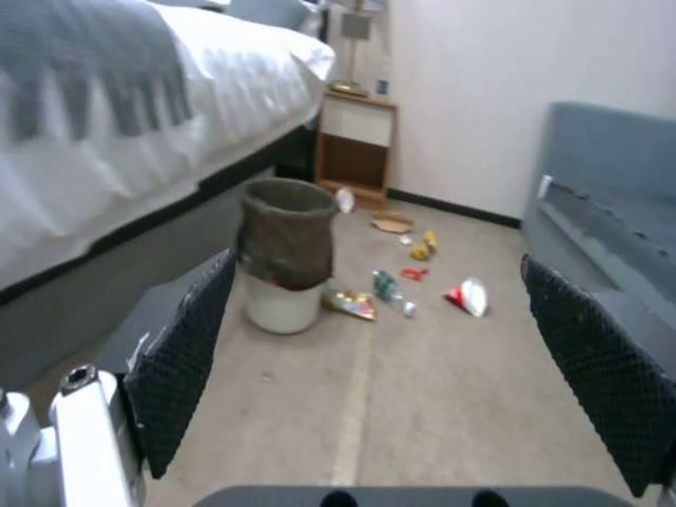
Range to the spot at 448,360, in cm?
89.5 cm
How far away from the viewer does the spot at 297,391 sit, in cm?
72.1 cm
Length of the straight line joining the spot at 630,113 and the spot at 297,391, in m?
1.786 m
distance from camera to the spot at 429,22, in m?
1.795 m
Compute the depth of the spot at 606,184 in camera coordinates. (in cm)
161.9 cm
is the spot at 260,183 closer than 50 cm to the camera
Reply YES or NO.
NO
